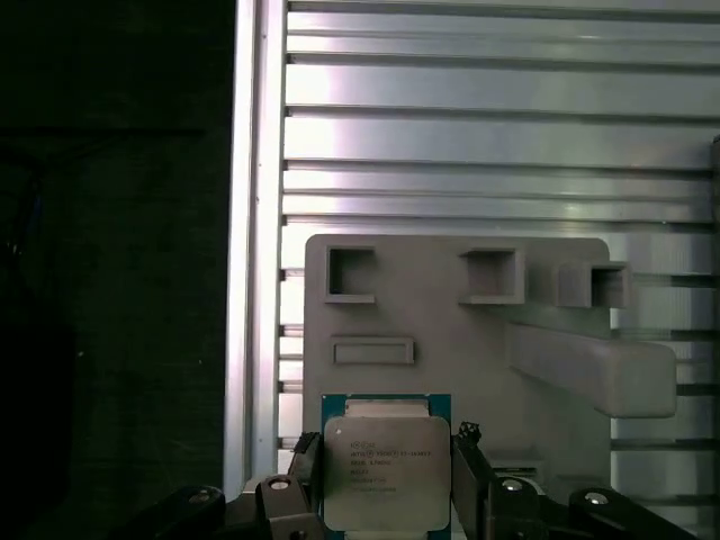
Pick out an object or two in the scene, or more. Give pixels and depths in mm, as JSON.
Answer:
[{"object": "table", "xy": [473, 135], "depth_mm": 326}]

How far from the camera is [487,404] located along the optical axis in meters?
0.313

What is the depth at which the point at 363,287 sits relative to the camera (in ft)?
1.037

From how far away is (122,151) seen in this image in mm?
1162

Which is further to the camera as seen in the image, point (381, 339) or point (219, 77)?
point (219, 77)

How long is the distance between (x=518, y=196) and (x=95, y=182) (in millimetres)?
1177

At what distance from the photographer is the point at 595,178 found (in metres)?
0.327

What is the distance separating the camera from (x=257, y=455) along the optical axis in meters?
0.317

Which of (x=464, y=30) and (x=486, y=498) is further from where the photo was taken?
(x=464, y=30)

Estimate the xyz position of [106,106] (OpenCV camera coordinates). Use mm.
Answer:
(-665, -448, 1163)

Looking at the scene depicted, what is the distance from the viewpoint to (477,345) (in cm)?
31.4

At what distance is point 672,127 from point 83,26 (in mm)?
1390

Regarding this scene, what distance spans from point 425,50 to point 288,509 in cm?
32.4

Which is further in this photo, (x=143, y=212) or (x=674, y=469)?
(x=143, y=212)

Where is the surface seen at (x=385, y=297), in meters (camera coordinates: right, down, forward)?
(0.019, 0.015, 0.316)

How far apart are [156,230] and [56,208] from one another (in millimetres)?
272

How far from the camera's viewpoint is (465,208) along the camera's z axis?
32.6 centimetres

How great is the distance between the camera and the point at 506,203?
32.6 cm
